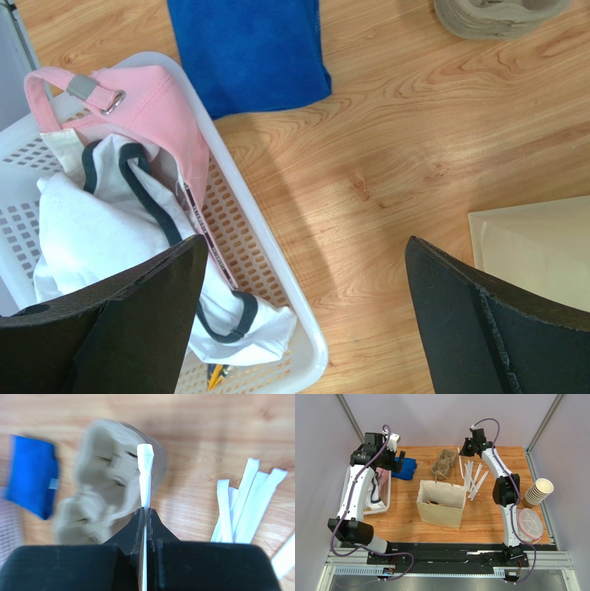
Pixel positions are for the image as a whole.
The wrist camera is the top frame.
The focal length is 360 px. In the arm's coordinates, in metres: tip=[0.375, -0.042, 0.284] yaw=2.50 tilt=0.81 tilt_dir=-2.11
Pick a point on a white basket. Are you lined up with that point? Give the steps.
White basket: at (302, 345)
Where the gripper would land if it went straight down: (333, 200)
Offset right in the image: about -0.028 m
Offset up in the image: about -0.146 m
Image right, in the arm's axes = (cos(yaw), sin(yaw)) = (cos(2.50), sin(2.50)) = (-0.801, 0.598)
Image up, in the arm's axes = (-sin(yaw), cos(yaw)) = (-0.598, -0.801)
Move = offset right * image right + offset up * image up = -0.028 * (-0.801, 0.598) + (-0.146) * (-0.598, -0.801) = (0.110, 0.100) m
New position = tip + move = (0.375, -0.042) + (0.110, 0.100) = (0.485, 0.058) m
Length of the move = sqrt(0.110^2 + 0.100^2) = 0.149 m
Lined up (within 0.02 m)? 0.149 >= 0.02, so no
